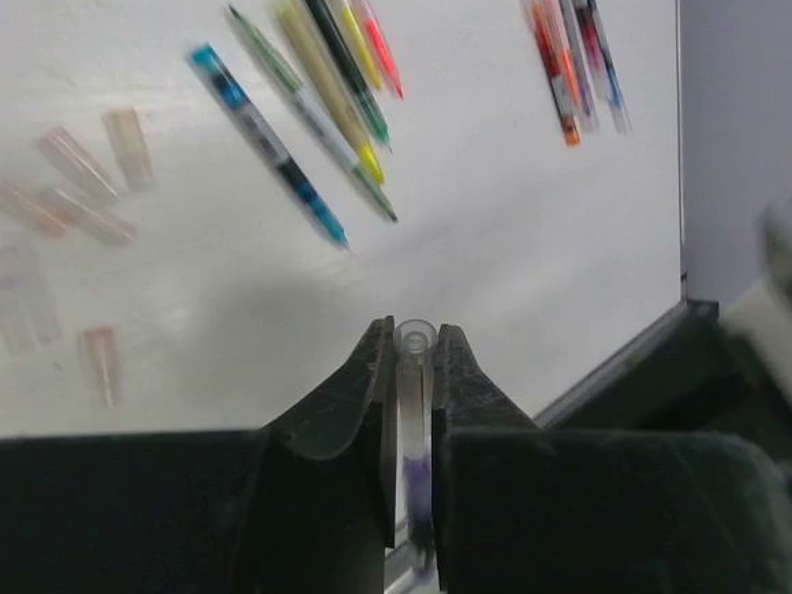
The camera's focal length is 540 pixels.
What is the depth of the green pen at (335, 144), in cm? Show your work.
True span: about 13.4 cm
Endpoints: (233, 7), (392, 220)
Span in pixels = sqrt((392 - 233)^2 + (220 - 7)^2) = 266 px
Depth = focal length * true span / span in pixels = 540 * 13.4 / 266 = 27.2 cm
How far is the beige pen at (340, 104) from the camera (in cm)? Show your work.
True span: about 10.1 cm
Endpoints: (283, 1), (383, 179)
Span in pixels = sqrt((383 - 283)^2 + (179 - 1)^2) = 204 px
Depth = focal length * true span / span in pixels = 540 * 10.1 / 204 = 26.7 cm
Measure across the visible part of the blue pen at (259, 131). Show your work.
True span: about 11.7 cm
Endpoints: (198, 49), (346, 247)
Span in pixels = sqrt((346 - 198)^2 + (247 - 49)^2) = 247 px
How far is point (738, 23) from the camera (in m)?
0.57
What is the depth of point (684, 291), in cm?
67.4
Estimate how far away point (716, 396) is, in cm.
16.7
